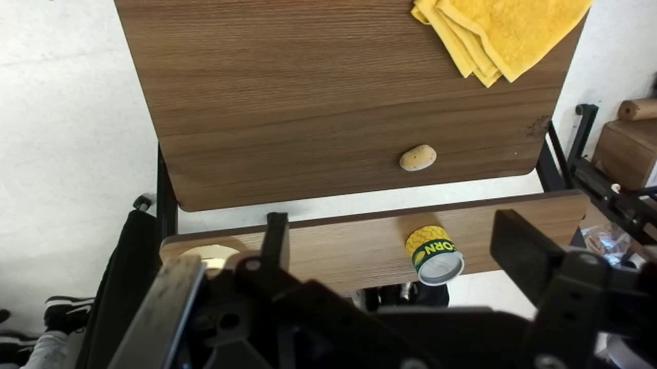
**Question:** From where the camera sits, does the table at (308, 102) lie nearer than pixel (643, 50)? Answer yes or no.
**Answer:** Yes

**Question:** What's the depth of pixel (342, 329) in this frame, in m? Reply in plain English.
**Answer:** It's roughly 0.081 meters from the lens.

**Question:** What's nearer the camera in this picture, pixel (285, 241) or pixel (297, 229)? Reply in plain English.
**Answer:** Pixel (285, 241) is the nearer one.

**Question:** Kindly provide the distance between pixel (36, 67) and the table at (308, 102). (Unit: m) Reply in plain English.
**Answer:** It's about 1.031 meters.

